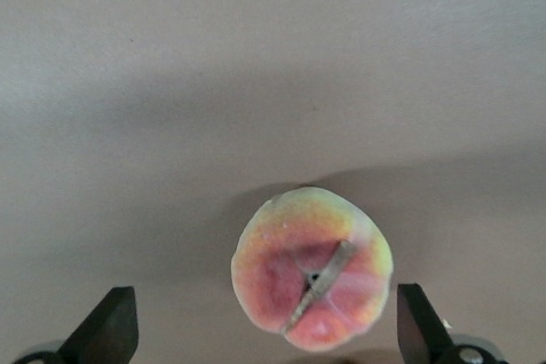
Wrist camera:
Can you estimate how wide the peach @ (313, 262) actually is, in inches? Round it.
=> 3 in.
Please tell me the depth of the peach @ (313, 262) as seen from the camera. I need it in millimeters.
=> 203 mm.
